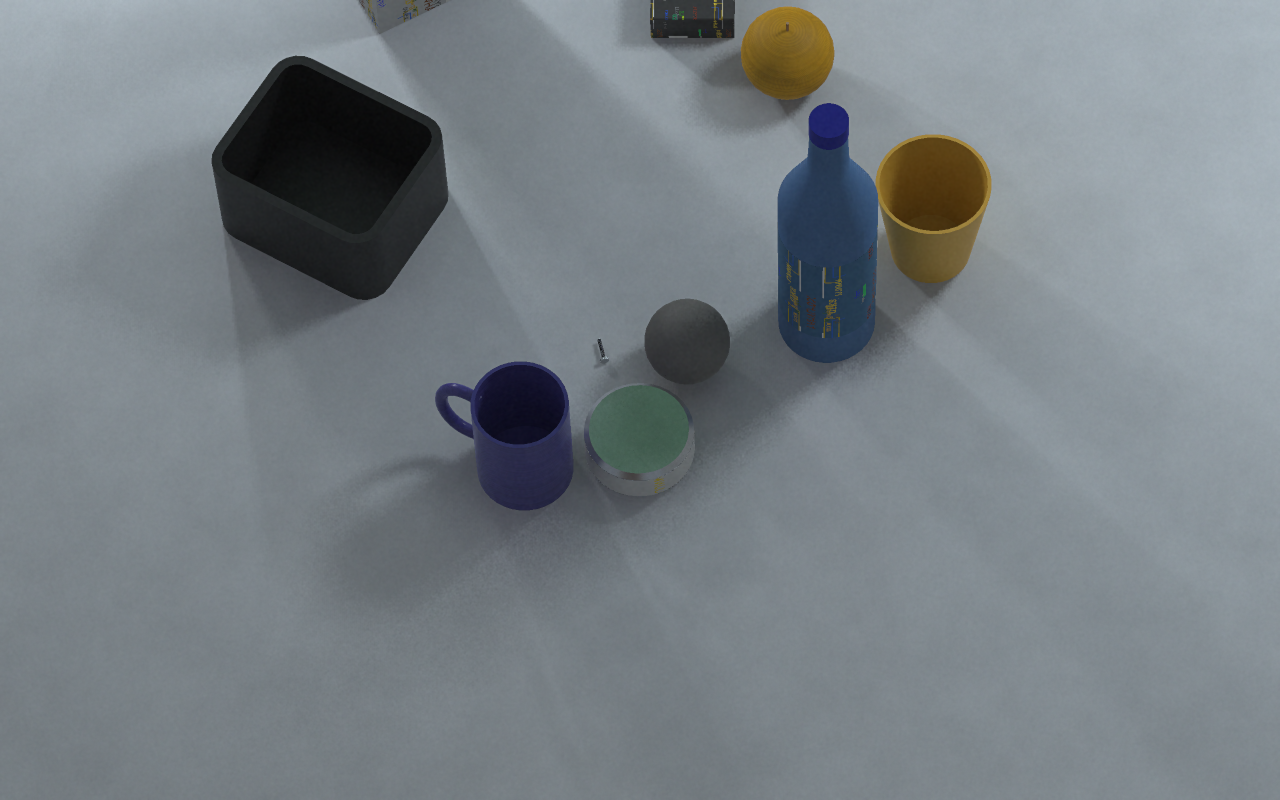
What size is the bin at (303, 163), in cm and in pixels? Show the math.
Real size ≈ 17.7 cm
Edge pixels: (230, 126), (430, 227)
Size in the image = √((430 - 230)² + (227 - 126)²) = 224 px
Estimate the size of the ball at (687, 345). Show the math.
Real size ≈ 6.6 cm
Edge pixels: (687, 299), (687, 384)
Size in the image = 384 - 299 = 85 px
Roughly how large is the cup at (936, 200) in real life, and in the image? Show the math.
Real size ≈ 11.5 cm
Edge pixels: (921, 135), (955, 275)
Size in the image = √((955 - 921)² + (275 - 135)²) = 144 px
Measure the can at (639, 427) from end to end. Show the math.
Real size ≈ 8.9 cm
Edge pixels: (639, 383), (639, 496)
Size in the image = 496 - 383 = 113 px
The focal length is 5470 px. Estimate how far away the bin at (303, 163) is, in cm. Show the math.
Depth = focal length · real size / size in the image = 5470 · 17.7 / 224 = 432.2 cm
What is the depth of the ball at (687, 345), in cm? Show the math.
Depth = focal length · real size / size in the image = 5470 · 6.6 / 85 = 424.7 cm
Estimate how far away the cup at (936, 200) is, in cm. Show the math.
Depth = focal length · real size / size in the image = 5470 · 11.5 / 144 = 436.8 cm
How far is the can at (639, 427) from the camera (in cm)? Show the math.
Depth = focal length · real size / size in the image = 5470 · 8.9 / 113 = 430.8 cm
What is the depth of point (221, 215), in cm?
432.3
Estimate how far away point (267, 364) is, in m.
4.27
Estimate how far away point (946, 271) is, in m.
4.28
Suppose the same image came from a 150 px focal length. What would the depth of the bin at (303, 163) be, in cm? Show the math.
Depth = focal length · real size / size in the image = 150 · 17.7 / 224 = 11.9 cm
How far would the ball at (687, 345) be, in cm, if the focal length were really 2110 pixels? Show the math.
Depth = focal length · real size / size in the image = 2110 · 6.6 / 85 = 163.8 cm
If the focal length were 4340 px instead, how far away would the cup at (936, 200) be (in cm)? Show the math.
Depth = focal length · real size / size in the image = 4340 · 11.5 / 144 = 346.6 cm
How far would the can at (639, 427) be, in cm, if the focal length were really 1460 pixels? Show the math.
Depth = focal length · real size / size in the image = 1460 · 8.9 / 113 = 115.0 cm
